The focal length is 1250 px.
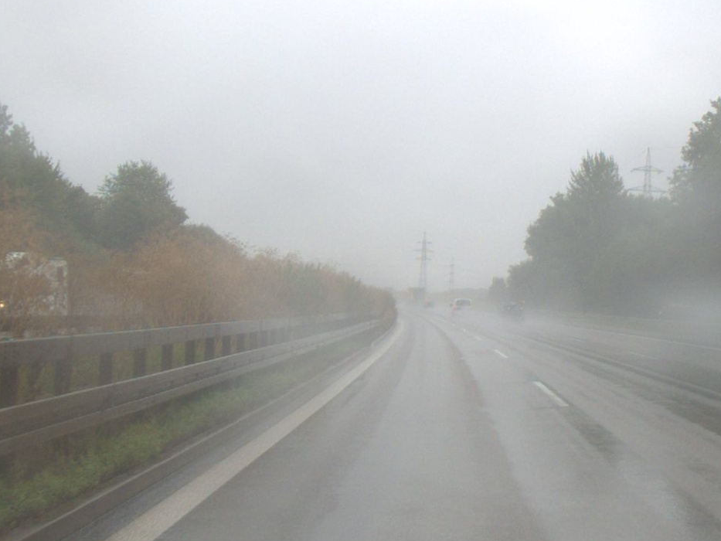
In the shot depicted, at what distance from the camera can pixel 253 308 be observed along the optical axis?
2156 centimetres

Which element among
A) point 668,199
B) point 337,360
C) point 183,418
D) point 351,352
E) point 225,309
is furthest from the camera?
point 668,199

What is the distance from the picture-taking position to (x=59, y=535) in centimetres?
797

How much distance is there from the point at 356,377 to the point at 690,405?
40415mm

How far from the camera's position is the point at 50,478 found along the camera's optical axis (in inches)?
343

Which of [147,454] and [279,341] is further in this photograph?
[279,341]

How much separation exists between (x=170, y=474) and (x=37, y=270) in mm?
2857

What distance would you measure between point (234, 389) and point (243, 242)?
640cm

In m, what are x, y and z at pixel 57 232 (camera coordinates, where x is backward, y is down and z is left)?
(-11.91, -0.33, 2.79)

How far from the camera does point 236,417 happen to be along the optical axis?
48.5ft

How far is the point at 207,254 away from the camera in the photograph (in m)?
23.1

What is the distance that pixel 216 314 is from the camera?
24.2 metres

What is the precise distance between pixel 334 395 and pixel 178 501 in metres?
11.1

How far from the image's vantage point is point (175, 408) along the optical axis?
14066 mm

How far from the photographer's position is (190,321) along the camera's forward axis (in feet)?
65.3

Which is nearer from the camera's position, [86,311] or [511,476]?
[511,476]

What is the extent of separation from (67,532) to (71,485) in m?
0.98

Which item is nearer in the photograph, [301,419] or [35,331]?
[35,331]

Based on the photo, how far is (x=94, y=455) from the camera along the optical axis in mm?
9661

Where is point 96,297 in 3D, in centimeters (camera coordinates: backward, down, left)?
(-1568, 32, 320)

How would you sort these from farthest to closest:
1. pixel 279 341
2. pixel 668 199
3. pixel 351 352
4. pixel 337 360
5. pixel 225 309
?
1. pixel 668 199
2. pixel 351 352
3. pixel 337 360
4. pixel 279 341
5. pixel 225 309

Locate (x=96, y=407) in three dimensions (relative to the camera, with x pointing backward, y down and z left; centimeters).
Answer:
(-1049, 107, 215)

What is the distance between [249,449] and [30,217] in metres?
3.31
